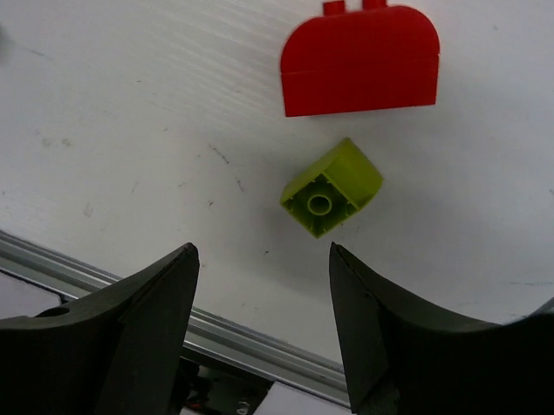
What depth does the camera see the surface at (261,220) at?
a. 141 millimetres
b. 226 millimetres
b
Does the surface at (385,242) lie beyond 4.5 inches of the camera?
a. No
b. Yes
b
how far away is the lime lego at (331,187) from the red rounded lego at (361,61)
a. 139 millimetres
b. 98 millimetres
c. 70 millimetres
c
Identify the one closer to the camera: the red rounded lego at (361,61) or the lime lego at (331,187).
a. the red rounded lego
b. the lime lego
a
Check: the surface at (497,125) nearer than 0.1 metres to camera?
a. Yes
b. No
b
